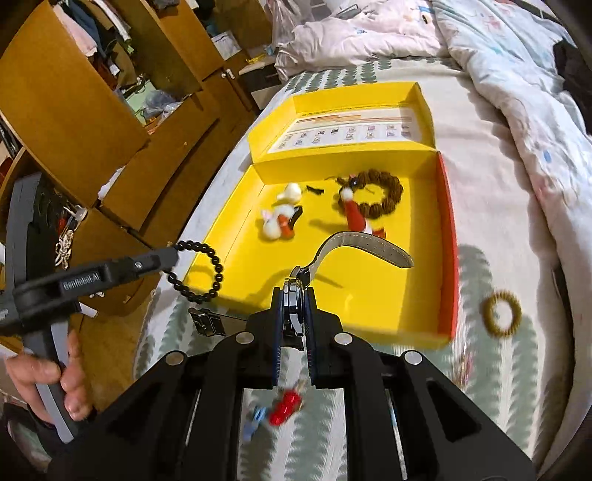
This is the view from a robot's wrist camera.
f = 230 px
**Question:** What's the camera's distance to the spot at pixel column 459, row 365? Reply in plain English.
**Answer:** 164 millimetres.

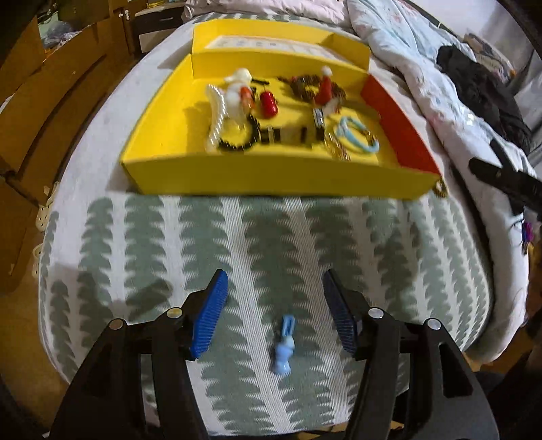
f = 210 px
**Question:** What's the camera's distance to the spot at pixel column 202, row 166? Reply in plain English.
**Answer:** 164 millimetres.

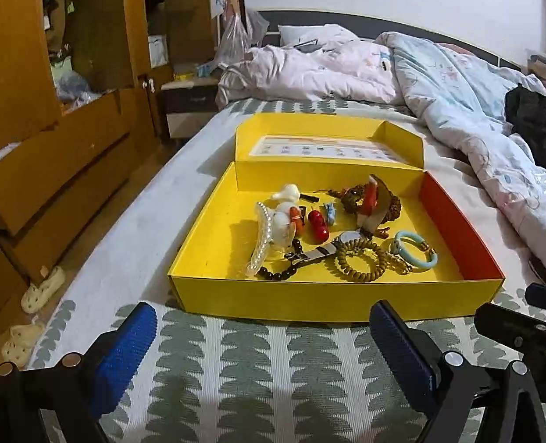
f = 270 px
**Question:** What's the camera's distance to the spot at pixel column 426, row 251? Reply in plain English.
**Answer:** 312 millimetres.

